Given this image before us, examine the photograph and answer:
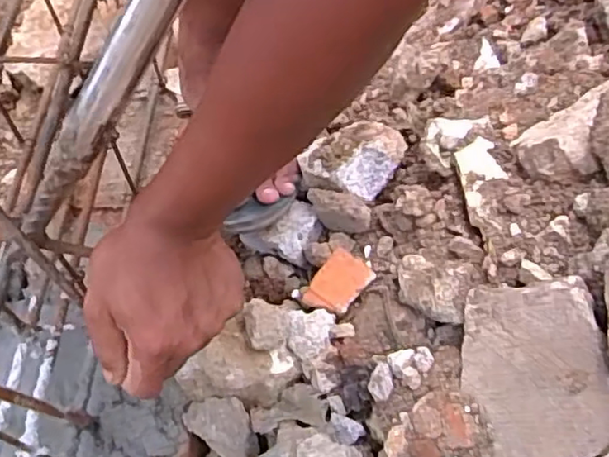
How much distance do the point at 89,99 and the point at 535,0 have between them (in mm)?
474

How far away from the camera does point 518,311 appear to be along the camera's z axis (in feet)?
1.474

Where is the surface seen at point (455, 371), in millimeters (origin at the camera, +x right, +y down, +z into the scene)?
(116, 110, 474)

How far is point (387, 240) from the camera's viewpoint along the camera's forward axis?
58.4 centimetres

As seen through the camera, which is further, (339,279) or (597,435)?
(339,279)

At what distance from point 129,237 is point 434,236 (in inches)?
9.79

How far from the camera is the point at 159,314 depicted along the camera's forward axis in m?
0.423

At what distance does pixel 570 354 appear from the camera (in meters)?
0.413

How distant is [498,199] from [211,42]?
314mm

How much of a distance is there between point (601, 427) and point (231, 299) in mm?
260

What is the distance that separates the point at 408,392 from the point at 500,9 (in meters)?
0.407

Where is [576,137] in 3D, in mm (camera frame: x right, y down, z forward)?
(209, -69, 485)

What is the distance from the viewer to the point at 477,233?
1.660ft

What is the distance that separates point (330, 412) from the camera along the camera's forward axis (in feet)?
1.654

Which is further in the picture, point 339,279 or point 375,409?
point 339,279

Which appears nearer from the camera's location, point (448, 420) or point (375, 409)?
point (448, 420)

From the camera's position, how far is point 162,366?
17.01 inches

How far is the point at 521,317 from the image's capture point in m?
0.445

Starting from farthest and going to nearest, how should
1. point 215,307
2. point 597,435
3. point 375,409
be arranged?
1. point 375,409
2. point 215,307
3. point 597,435

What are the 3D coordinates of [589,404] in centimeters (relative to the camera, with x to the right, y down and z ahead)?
(18.5, 11.4, 39.4)

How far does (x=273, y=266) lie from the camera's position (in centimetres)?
61.9

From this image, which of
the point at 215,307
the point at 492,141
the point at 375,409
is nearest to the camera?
the point at 215,307

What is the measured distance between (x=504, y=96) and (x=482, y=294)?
214 millimetres
